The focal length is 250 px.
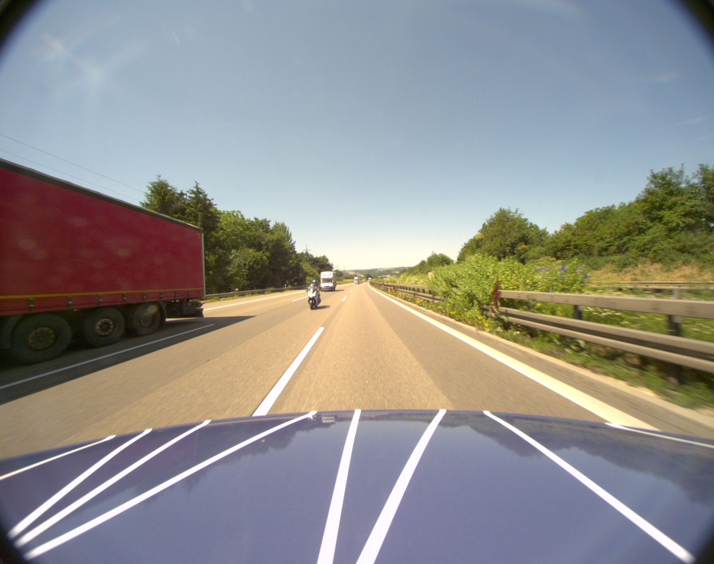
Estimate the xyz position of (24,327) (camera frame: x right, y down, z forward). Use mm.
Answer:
(-6602, 847, 4954)

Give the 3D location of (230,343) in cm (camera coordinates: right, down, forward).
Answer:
(-357, 165, 701)

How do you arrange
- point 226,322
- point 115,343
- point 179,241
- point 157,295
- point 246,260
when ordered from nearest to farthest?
point 115,343 → point 157,295 → point 179,241 → point 226,322 → point 246,260

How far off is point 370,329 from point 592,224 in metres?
40.3

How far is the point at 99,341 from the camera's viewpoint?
640 centimetres

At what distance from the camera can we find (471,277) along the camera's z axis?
301 inches

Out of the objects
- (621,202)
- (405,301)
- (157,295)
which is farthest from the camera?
(621,202)

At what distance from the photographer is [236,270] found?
129 ft

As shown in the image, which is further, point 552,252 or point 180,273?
point 552,252

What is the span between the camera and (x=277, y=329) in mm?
9114

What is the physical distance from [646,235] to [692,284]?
33826 millimetres

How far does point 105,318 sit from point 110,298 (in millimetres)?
529

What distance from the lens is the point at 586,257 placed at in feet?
108

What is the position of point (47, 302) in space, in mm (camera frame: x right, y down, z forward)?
(-6569, 376, 5297)

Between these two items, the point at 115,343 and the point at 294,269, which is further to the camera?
the point at 294,269

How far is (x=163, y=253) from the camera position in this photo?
859 centimetres

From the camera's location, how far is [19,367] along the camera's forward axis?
546 cm

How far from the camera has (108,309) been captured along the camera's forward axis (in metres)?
6.64

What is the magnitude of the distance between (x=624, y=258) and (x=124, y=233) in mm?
39508

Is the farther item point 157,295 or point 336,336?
point 157,295

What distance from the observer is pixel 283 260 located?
195 feet

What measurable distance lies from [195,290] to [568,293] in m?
12.9

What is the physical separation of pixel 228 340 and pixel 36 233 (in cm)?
452
